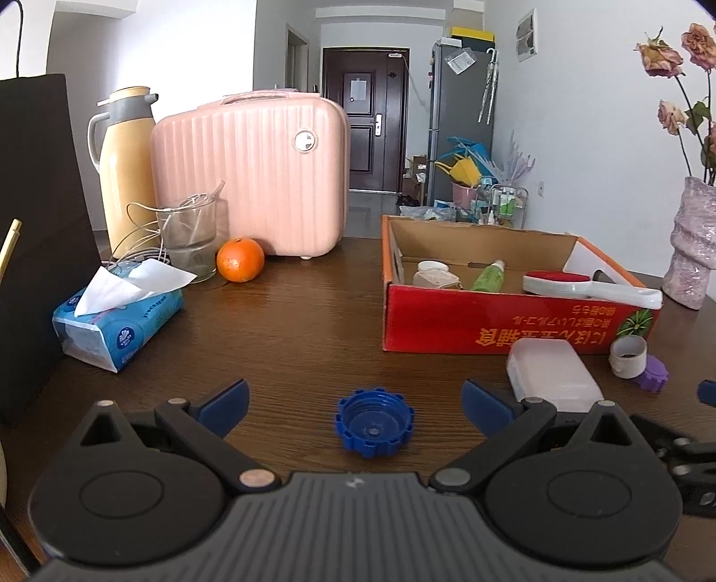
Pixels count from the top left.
**Question:** what's the real distance point column 498, row 99 to point column 200, row 139
A rough figure will do.
**Answer:** roughly 278 cm

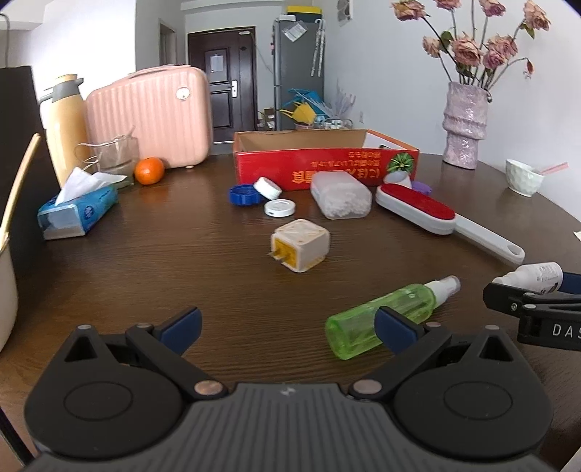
**Question:** what's the real distance point column 301, row 121 to point column 442, row 118
A rough figure will do.
**Answer:** roughly 186 cm

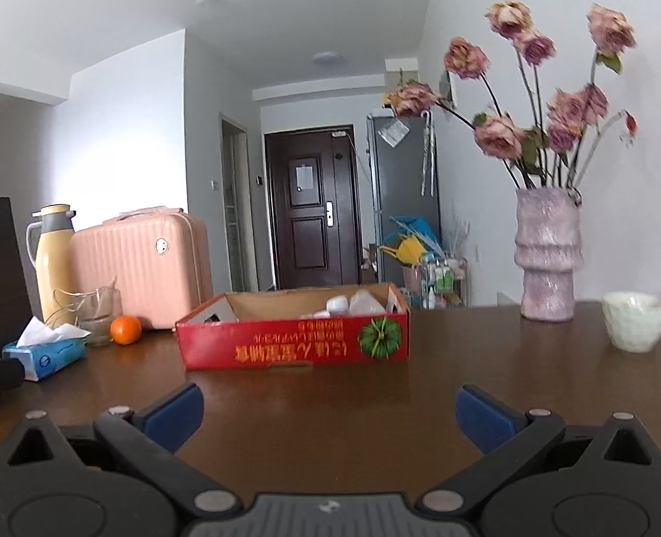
**Question:** what's the real distance point column 398, row 149 to point column 319, row 31
A rough figure will do.
**Answer:** roughly 138 cm

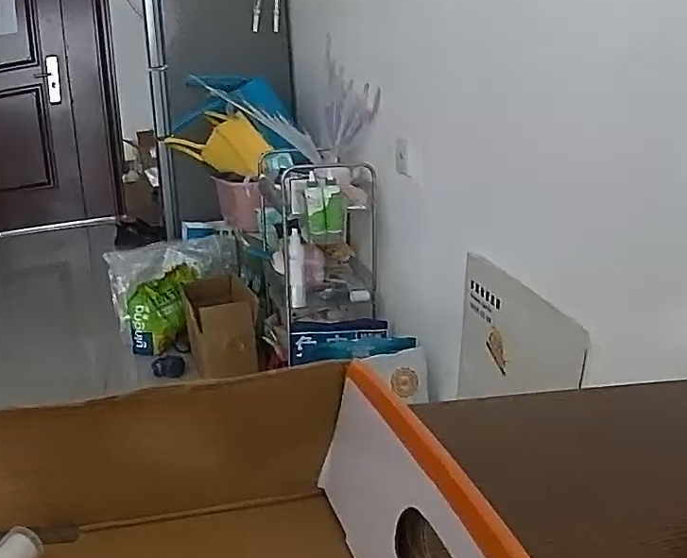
**Question:** what's the real distance point column 218, row 400 to point column 281, row 328
A rough figure will do.
**Answer:** roughly 166 cm

